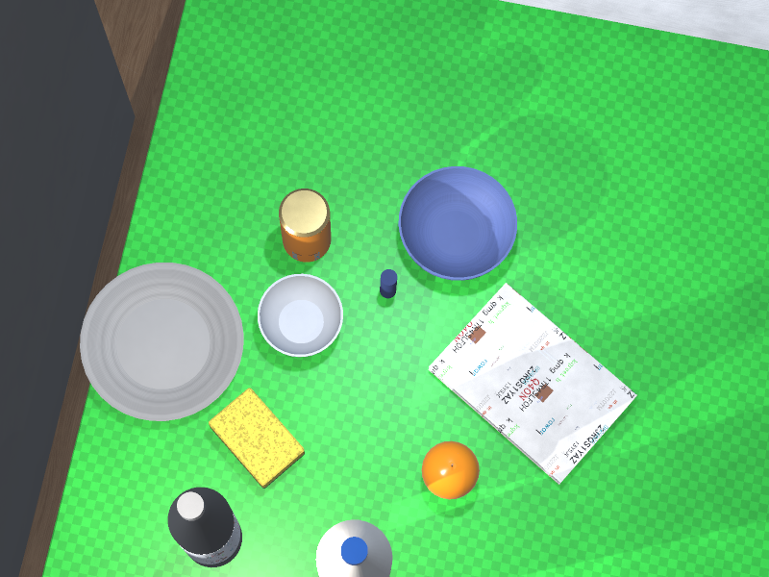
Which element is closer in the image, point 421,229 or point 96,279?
point 421,229

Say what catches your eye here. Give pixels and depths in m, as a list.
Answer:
- cylinder (388, 284): 2.132 m
- bottle (205, 527): 1.879 m

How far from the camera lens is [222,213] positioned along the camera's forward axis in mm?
2222

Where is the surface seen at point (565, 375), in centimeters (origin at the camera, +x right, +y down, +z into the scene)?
(23.9, 11.5, 215.4)

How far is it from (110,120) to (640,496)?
1.28 metres

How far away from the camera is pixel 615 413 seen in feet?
7.03

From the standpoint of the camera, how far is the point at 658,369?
7.134 feet

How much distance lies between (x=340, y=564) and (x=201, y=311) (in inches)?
19.42

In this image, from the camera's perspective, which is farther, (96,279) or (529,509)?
(96,279)

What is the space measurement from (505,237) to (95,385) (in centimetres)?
57.8

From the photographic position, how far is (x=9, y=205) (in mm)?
2373

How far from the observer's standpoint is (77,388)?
2.99m

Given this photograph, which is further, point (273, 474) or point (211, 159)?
point (211, 159)

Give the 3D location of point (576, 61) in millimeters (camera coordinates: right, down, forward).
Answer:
(270, -320, 2292)

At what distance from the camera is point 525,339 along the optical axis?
2.17 metres

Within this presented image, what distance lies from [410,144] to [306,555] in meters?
0.58

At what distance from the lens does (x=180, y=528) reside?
1.89m

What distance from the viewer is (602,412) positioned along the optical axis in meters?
2.14
